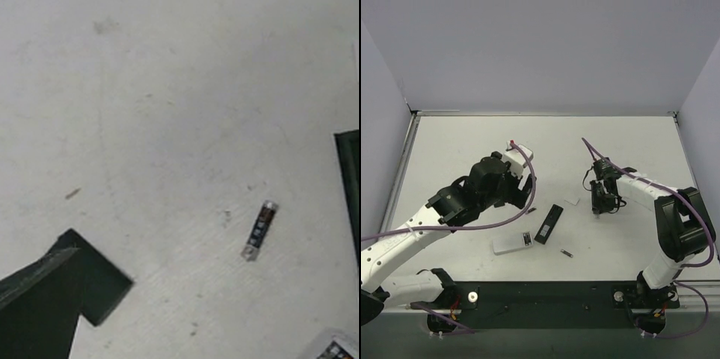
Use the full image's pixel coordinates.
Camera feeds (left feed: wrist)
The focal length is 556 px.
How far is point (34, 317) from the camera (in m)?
0.12
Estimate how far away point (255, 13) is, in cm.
41.0
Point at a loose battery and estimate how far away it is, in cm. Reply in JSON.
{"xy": [258, 228], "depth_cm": 37.7}
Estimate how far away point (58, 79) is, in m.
0.41
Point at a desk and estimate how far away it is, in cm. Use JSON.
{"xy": [3, 29], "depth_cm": 42.4}
